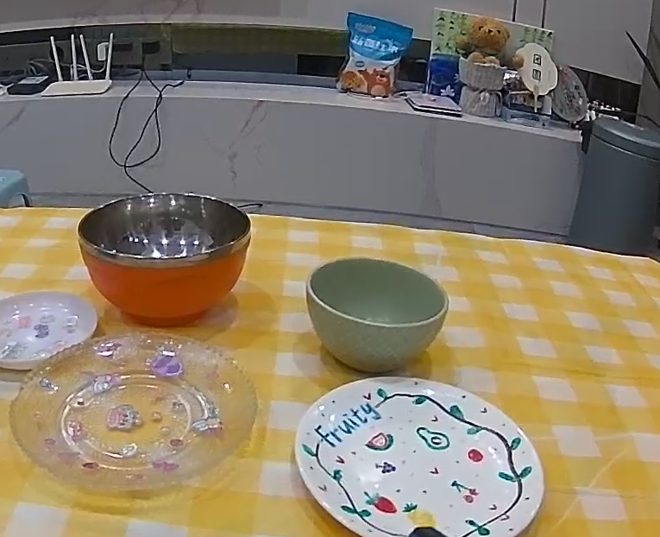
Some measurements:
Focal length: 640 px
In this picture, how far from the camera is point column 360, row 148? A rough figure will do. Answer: 1788 millimetres
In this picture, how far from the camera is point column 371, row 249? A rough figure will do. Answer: 638 millimetres
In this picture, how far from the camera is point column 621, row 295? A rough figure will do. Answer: 621 millimetres
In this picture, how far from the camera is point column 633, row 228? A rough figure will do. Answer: 1644 millimetres
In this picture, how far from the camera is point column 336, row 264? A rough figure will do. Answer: 483 millimetres
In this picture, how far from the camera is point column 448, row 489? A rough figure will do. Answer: 352 millimetres
